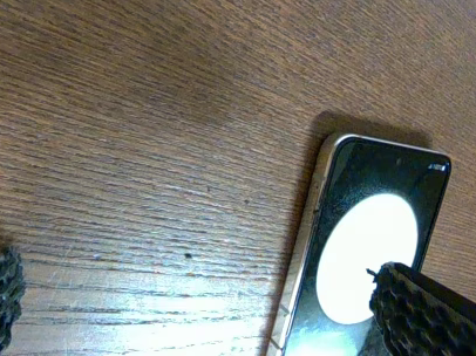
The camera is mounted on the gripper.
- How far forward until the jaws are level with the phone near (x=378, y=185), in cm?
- 5.5 cm.
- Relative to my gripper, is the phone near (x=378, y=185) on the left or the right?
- Right.
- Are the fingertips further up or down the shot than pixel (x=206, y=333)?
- Up.
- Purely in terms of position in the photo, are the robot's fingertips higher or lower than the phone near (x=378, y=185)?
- Lower.
